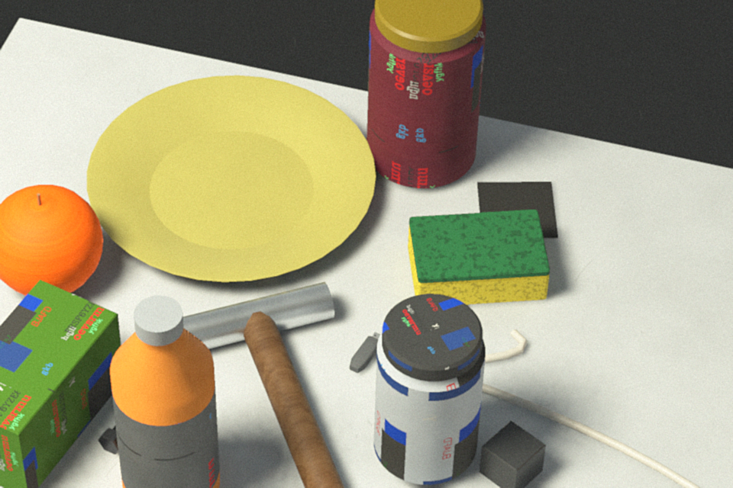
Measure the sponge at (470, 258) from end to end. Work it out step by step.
Actual size ≈ 9.8 cm
Edges: (410, 262), (546, 254)
Size in the image = √((546 - 410)² + (262 - 254)²) = 136 px
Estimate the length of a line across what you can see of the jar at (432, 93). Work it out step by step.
Actual size ≈ 8.2 cm
Edges: (368, 91), (480, 95)
Size in the image = √((480 - 368)² + (95 - 91)²) = 112 px
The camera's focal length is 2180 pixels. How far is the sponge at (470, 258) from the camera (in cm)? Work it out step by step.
Depth = focal length · actual size / size in the image = 2180 · 9.8 / 136 = 157.1 cm
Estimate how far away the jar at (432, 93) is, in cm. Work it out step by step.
Depth = focal length · actual size / size in the image = 2180 · 8.2 / 112 = 159.6 cm
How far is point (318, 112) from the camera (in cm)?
168.2
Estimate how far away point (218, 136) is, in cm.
168.0
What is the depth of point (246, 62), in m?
2.94
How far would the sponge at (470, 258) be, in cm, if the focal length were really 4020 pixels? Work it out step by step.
Depth = focal length · actual size / size in the image = 4020 · 9.8 / 136 = 289.7 cm
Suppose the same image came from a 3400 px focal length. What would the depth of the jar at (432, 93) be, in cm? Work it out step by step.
Depth = focal length · actual size / size in the image = 3400 · 8.2 / 112 = 248.9 cm
